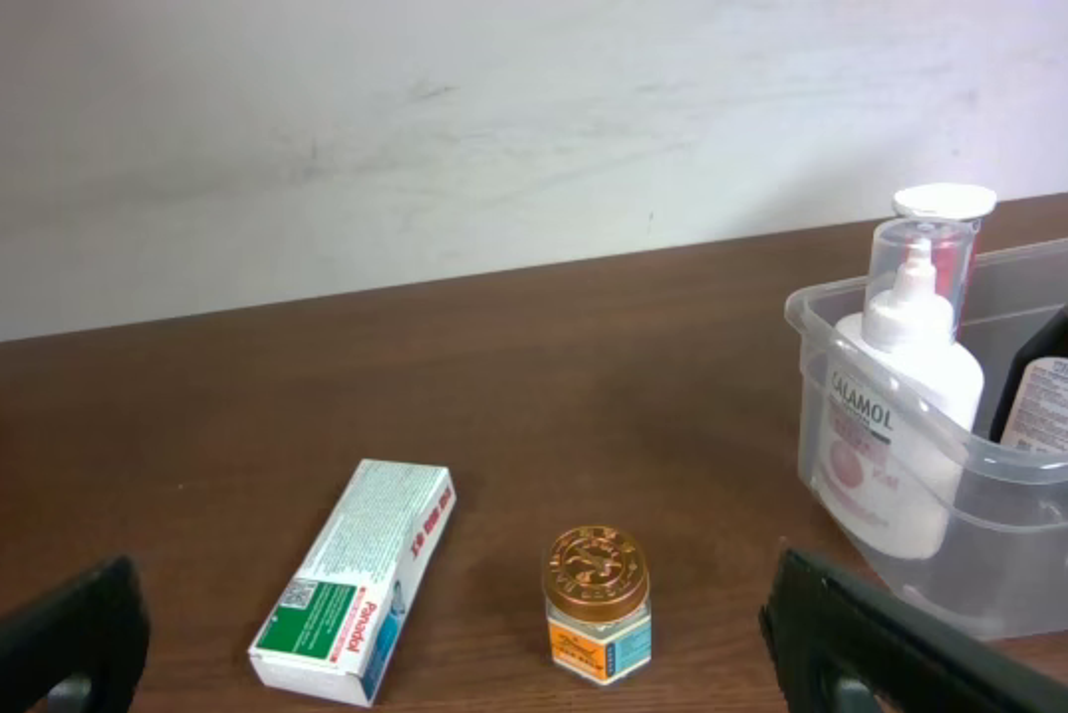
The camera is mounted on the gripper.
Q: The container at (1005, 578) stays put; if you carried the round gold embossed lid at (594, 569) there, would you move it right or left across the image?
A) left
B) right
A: B)
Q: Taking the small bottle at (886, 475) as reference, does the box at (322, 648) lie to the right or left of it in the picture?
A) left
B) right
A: A)
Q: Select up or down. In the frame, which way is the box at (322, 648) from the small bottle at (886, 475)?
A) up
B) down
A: B)
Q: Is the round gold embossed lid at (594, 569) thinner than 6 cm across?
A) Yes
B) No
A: A)
